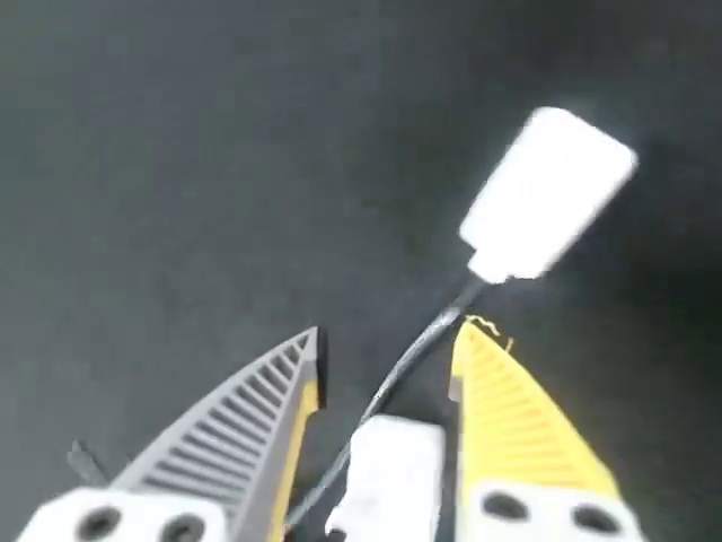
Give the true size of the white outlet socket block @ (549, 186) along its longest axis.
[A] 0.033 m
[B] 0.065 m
B
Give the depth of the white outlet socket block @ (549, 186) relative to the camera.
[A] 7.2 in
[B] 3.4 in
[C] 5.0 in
A
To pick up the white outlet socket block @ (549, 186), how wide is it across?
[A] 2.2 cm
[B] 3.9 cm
B
